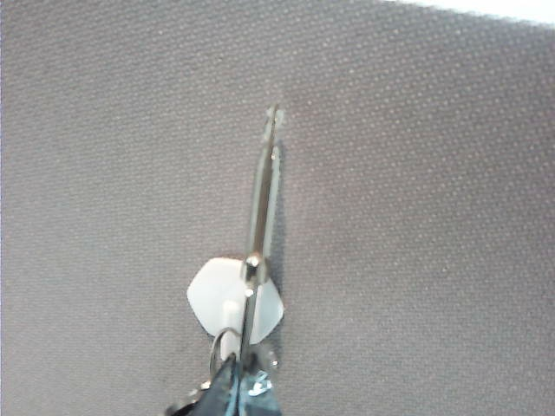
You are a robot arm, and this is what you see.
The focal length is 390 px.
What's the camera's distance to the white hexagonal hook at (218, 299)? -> around 12.9 cm
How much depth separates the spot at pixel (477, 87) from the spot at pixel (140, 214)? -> around 3.4 cm
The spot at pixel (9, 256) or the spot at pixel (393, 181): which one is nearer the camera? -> the spot at pixel (393, 181)
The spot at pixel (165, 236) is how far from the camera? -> around 12.8 cm
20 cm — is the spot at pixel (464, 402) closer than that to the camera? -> yes
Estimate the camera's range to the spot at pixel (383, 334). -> around 12.3 cm
